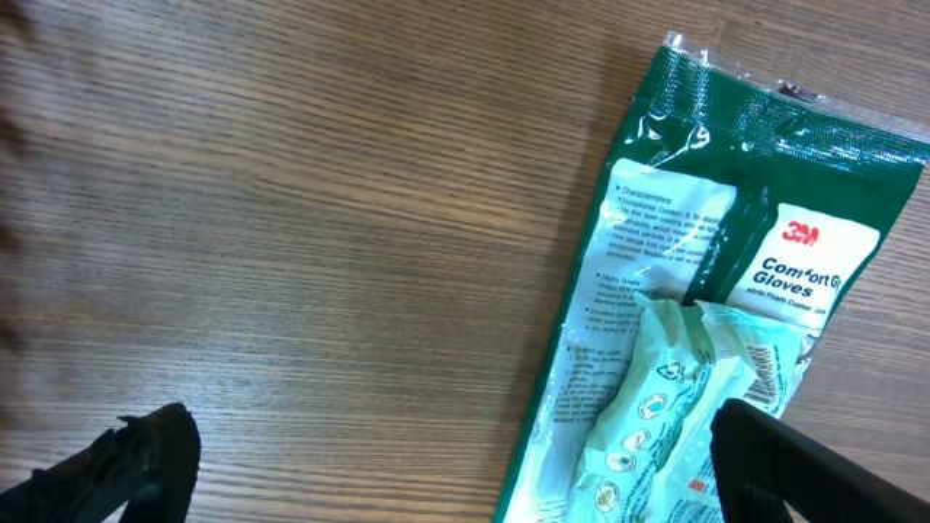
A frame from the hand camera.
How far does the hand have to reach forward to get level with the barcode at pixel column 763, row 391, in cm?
Close to 7.3cm.
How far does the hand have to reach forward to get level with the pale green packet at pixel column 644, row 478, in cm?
Close to 6.9cm.
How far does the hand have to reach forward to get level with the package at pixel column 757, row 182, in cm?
Close to 10.9cm.
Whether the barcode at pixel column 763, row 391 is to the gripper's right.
Yes.
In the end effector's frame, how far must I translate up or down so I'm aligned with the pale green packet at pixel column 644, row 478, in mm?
The TCP, moving up or down in the gripper's own frame to center on the pale green packet at pixel column 644, row 478, needs to go 99mm down.
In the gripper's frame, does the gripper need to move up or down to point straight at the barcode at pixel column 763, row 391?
In the gripper's frame, pointing straight at the barcode at pixel column 763, row 391 requires the gripper to move down.
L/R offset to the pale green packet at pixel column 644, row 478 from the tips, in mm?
Roughly 77mm to the right for the pale green packet at pixel column 644, row 478.
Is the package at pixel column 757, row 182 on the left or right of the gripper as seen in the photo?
The answer is right.
